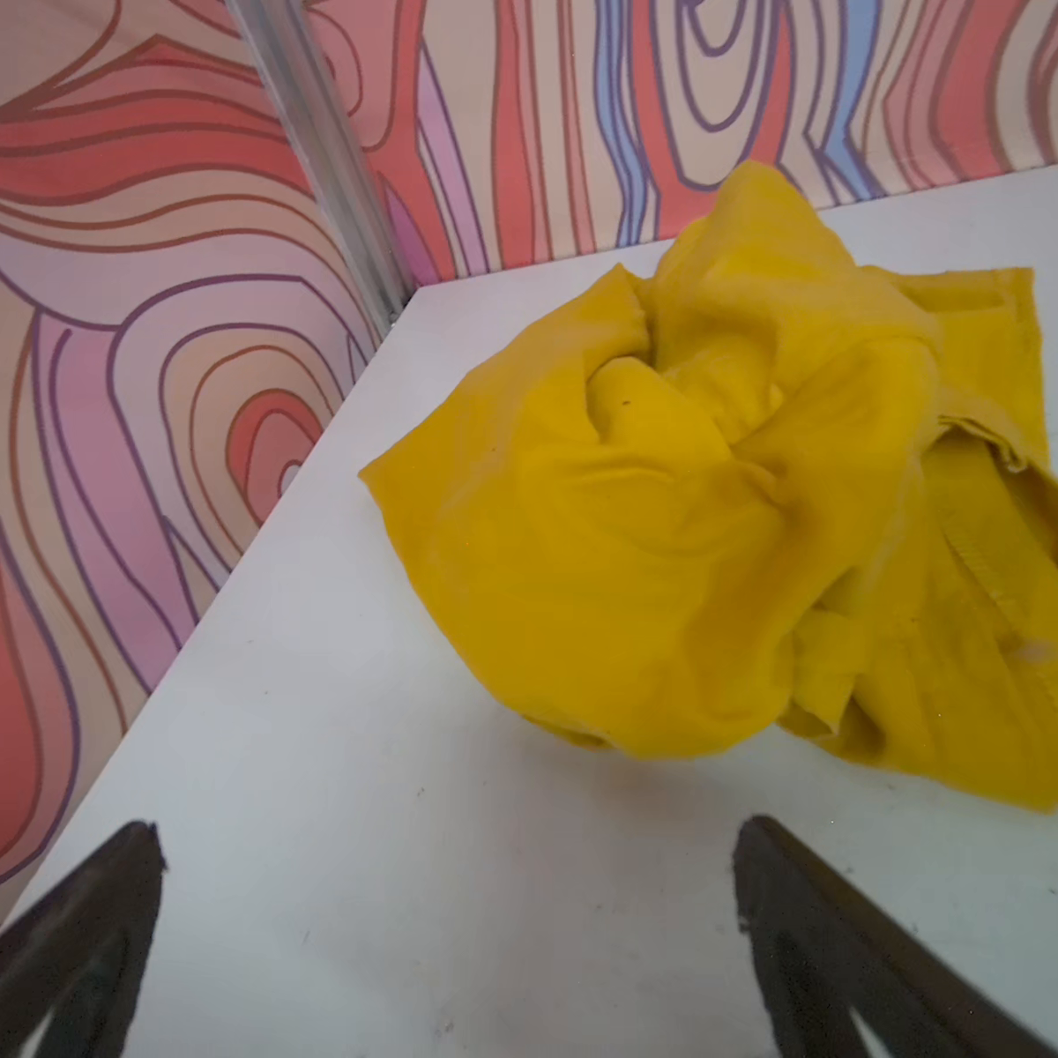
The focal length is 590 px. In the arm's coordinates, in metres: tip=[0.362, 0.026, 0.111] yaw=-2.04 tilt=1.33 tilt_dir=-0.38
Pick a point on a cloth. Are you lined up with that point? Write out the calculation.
Cloth: at (739, 532)
Going straight down, the gripper lands at: (559, 1016)
Error right in the picture: about 0.071 m
Error up in the picture: about 0.068 m
Picture right, in the arm's axes = (cos(yaw), sin(yaw)) = (cos(-2.04), sin(-2.04)) = (-0.452, -0.892)
Picture up, in the arm's axes = (-sin(yaw), cos(yaw)) = (0.892, -0.452)
Move = error right * picture right + error up * picture up = 0.071 * (-0.452, -0.892) + 0.068 * (0.892, -0.452) = (0.029, -0.094) m
Target = tip + move = (0.362, 0.026) + (0.029, -0.094) = (0.391, -0.068) m
Distance to move = sqrt(0.029^2 + (-0.094)^2) = 0.098 m
Lined up (within 0.02 m)? 0.098 >= 0.02, so no
